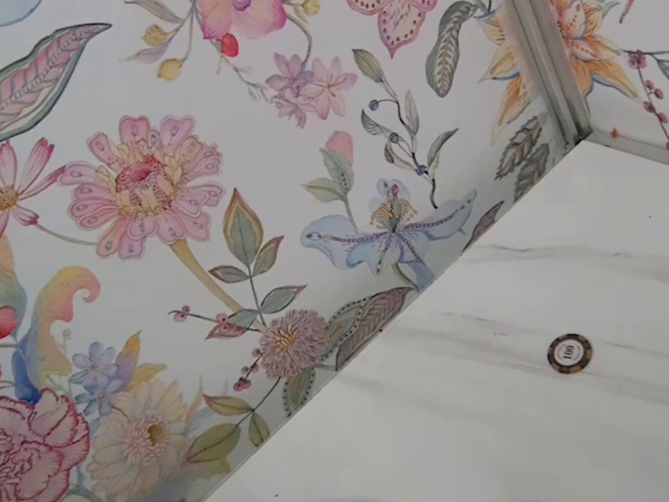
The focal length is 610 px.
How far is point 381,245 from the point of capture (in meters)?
0.775

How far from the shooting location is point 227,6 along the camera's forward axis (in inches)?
23.51

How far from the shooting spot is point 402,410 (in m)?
0.638

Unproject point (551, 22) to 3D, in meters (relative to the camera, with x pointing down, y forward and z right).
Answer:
(-0.261, 0.721, 0.264)

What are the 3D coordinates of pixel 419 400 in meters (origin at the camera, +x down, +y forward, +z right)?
(0.140, 0.636, 0.087)

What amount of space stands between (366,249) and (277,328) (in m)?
0.141

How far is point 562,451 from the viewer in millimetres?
519

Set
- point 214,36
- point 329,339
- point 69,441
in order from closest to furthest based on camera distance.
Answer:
point 214,36 < point 69,441 < point 329,339

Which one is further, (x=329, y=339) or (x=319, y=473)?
(x=329, y=339)

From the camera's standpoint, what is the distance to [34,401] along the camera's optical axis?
65.2 centimetres

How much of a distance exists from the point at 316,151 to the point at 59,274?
29.1cm

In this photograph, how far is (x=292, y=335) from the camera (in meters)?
0.763

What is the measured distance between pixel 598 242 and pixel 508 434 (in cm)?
22.3

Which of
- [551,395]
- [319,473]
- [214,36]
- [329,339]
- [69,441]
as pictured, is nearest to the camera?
[551,395]

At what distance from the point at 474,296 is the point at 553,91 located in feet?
0.927

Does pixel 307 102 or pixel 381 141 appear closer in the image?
pixel 307 102

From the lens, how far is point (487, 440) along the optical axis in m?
0.562

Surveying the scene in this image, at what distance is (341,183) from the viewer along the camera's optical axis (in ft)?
2.359

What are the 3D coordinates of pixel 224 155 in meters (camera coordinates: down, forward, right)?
(-0.097, 0.647, -0.117)

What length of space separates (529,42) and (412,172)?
0.210 metres

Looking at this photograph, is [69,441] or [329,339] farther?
[329,339]

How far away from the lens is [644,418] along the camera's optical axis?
0.499 metres

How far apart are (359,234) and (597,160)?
302 millimetres
